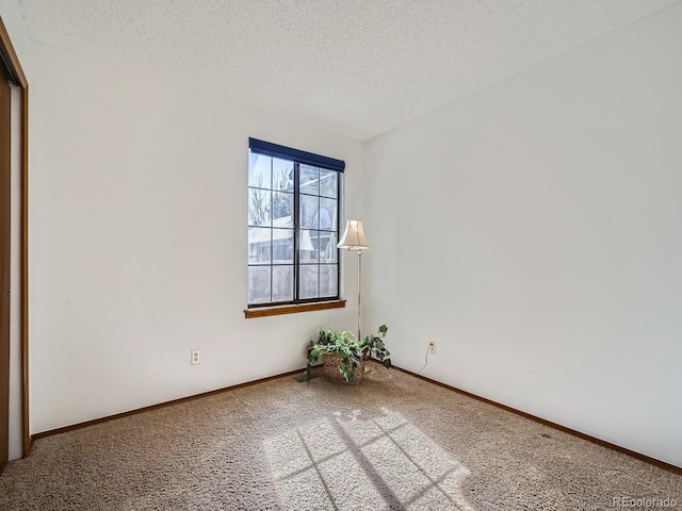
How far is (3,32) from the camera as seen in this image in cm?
153

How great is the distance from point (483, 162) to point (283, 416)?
8.20 ft

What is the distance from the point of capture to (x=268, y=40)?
2057 mm

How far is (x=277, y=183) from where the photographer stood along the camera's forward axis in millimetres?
3168

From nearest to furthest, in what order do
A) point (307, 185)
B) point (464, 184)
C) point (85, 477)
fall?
1. point (85, 477)
2. point (464, 184)
3. point (307, 185)

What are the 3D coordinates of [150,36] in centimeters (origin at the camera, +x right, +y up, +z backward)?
(-118, 136, -201)

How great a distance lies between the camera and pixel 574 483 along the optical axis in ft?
5.42

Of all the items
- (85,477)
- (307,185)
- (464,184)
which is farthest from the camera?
(307,185)

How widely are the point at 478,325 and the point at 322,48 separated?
7.76 feet

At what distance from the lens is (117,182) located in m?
2.30

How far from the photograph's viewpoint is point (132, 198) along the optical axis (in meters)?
2.36

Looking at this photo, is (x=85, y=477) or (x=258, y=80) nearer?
(x=85, y=477)

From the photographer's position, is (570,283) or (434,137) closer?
(570,283)

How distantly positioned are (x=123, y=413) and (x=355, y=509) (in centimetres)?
183

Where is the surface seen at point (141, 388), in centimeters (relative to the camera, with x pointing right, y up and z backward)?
(-148, -98, -240)

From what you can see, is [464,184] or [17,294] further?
[464,184]

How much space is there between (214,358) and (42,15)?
2481 mm

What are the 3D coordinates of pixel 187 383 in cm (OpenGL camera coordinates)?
(-124, -103, -260)

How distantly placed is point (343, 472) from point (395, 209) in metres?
2.38

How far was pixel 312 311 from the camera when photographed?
3.33 metres

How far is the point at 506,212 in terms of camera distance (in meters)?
2.48

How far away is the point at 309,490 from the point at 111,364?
5.41 ft

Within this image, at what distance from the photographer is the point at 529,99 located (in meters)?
2.35
